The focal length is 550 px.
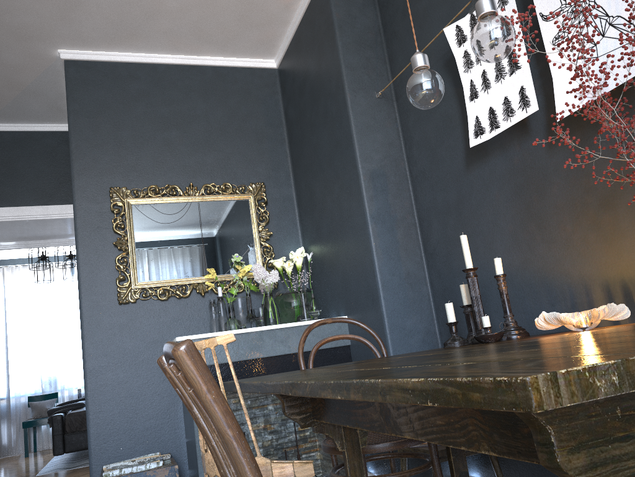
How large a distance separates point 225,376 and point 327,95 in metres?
1.75

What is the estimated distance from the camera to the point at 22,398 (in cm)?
812

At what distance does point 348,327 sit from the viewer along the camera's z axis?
327 centimetres

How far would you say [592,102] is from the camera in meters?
1.39

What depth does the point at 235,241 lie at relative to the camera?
3.78 metres

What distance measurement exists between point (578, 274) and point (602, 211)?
0.25 metres

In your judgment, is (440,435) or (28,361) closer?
(440,435)

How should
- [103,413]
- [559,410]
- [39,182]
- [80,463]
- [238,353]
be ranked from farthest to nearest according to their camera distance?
[80,463], [39,182], [103,413], [238,353], [559,410]

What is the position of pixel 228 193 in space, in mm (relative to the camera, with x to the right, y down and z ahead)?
(-620, -374, 3828)

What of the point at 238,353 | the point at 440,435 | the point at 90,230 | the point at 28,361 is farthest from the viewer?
the point at 28,361

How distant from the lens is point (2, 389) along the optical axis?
8.08 m

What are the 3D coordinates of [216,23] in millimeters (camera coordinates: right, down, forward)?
(-669, -1482, 3653)

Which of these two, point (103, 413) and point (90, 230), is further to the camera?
point (90, 230)

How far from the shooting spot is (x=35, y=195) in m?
4.52

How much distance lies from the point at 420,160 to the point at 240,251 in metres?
1.44

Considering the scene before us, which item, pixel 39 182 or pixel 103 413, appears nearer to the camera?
pixel 103 413

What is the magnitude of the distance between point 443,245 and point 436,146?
50 cm

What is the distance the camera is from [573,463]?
66cm

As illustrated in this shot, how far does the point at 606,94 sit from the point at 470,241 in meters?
1.26

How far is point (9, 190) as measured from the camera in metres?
4.47

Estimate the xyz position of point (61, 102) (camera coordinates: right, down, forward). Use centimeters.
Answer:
(-203, -114, 435)

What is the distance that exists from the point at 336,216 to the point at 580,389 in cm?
287

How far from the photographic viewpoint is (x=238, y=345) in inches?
120
